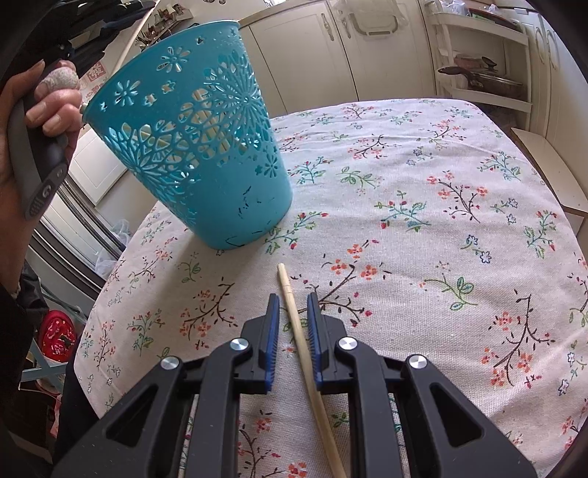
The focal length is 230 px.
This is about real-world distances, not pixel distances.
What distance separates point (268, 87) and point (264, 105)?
3.360ft

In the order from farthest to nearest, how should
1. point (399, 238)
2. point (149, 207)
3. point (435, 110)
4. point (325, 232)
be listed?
1. point (149, 207)
2. point (435, 110)
3. point (325, 232)
4. point (399, 238)

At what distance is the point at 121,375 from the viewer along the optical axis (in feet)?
0.43

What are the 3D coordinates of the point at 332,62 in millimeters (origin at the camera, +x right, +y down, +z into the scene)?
(164, -788, 722)

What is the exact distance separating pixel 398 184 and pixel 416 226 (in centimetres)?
4.8

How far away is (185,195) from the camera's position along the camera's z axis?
0.443ft

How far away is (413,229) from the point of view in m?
0.14

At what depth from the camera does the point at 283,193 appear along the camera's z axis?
183 mm

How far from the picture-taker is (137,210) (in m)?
1.03

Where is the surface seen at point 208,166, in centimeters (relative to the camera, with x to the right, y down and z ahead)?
(-5.2, -4.9, 12.5)

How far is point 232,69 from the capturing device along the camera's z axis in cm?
10.0

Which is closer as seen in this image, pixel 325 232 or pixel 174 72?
pixel 174 72

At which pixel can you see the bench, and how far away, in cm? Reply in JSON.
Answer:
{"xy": [423, 206], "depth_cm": 14.4}

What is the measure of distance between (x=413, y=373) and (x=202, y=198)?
148mm

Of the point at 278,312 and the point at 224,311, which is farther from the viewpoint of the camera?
the point at 224,311

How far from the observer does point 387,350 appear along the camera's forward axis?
0.315ft

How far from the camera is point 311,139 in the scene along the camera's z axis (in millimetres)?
261

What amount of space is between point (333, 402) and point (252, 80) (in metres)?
0.20
